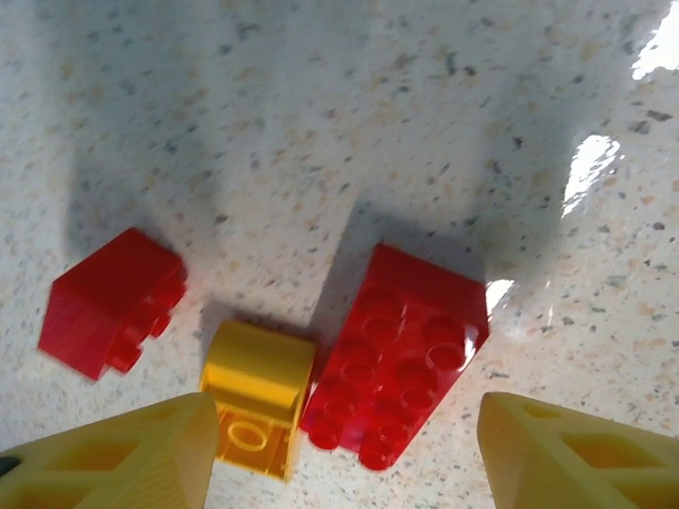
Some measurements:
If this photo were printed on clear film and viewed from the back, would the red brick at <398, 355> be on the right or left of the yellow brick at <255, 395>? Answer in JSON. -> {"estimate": "left"}
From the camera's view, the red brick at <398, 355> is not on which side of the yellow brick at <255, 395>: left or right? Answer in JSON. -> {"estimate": "left"}
